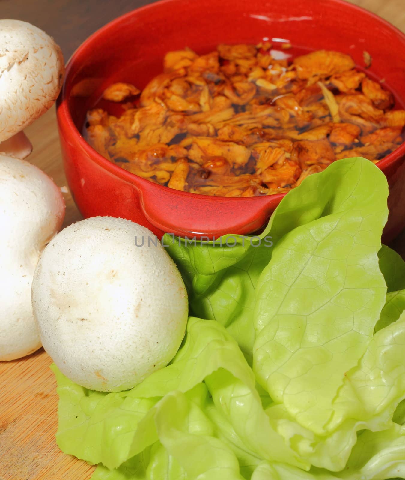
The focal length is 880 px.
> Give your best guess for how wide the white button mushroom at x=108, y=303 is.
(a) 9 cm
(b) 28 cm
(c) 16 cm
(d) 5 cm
(d)
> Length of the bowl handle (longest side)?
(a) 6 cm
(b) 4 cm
(b)
